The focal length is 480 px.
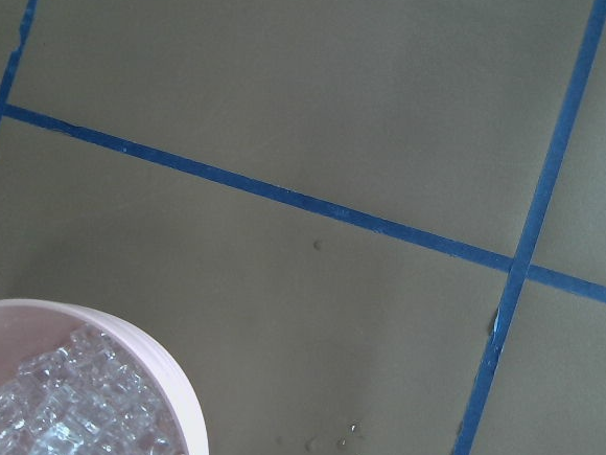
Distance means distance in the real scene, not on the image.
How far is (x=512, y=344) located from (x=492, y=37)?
0.20 meters

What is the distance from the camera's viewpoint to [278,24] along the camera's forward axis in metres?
0.34

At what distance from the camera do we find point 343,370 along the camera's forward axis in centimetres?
32.9

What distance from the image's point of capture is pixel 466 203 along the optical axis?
32.0 cm

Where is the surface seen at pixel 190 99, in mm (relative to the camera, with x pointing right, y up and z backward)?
(-82, 93, -352)

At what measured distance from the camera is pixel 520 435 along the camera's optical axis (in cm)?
31.1

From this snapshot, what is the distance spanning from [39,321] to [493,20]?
35.8 cm

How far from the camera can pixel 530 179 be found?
31.5 cm

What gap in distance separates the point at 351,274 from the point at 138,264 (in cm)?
15.5

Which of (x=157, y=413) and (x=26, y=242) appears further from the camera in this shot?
(x=26, y=242)

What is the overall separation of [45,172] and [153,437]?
21.2 centimetres

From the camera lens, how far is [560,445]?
1.008 ft

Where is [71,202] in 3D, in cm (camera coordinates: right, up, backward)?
(-17.4, 1.9, -36.4)

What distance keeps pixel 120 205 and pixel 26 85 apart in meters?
0.12

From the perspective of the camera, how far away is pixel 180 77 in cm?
35.4

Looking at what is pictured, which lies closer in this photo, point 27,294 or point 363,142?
point 363,142

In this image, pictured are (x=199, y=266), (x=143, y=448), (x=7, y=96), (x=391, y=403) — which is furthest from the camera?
(x=7, y=96)

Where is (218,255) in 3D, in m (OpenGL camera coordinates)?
(-0.060, -0.020, -0.345)

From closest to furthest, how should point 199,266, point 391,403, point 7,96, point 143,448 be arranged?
point 143,448, point 391,403, point 199,266, point 7,96

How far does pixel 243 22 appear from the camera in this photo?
348 millimetres

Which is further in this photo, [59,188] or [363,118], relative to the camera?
[59,188]

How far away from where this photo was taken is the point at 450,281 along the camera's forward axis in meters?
0.32

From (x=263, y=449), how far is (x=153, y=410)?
3.31 inches
